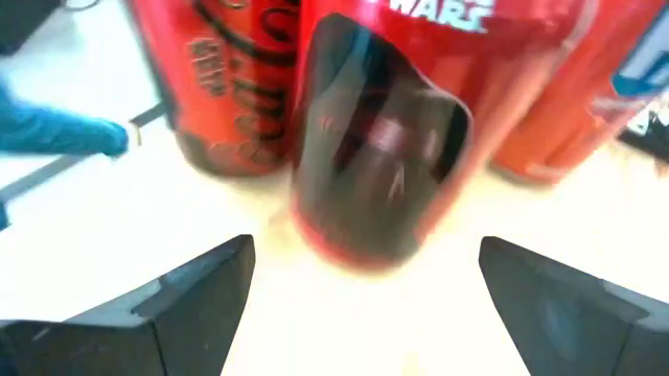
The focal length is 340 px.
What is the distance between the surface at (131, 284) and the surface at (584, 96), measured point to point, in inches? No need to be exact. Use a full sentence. A string stretched from the surface at (131, 284) to the surface at (584, 96) would measure 8 inches.
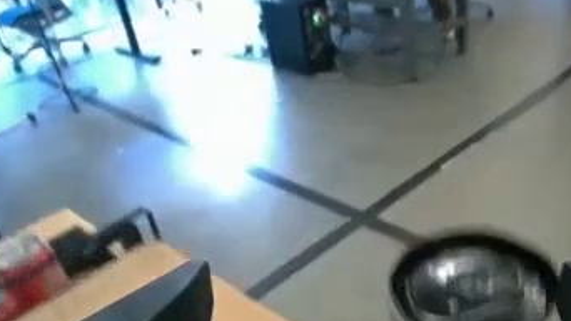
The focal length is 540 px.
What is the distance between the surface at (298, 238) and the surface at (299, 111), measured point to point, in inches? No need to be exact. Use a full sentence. A string stretched from the surface at (298, 238) to the surface at (299, 111) would measure 50 inches.
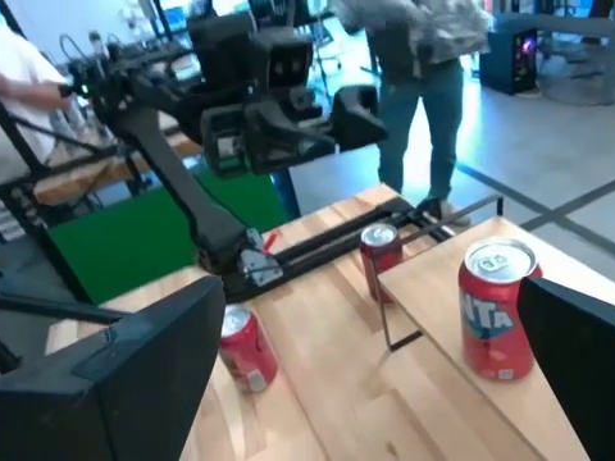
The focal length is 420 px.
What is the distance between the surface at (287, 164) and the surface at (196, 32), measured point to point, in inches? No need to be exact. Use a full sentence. A string stretched from the surface at (287, 164) to the surface at (196, 32) would measure 6 inches.
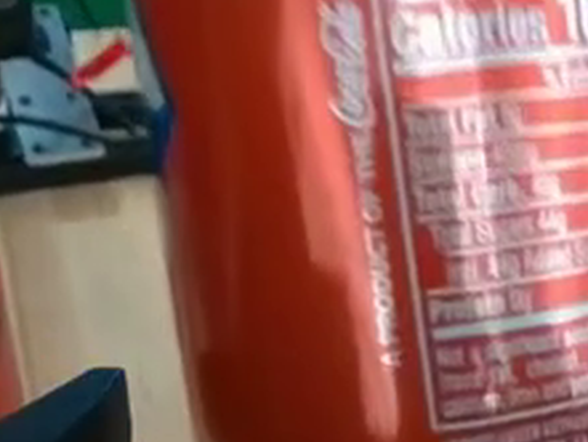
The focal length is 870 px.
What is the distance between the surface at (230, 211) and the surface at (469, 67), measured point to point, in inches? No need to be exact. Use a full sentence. A string stretched from the surface at (230, 211) to the surface at (469, 67) would measure 1 inch.
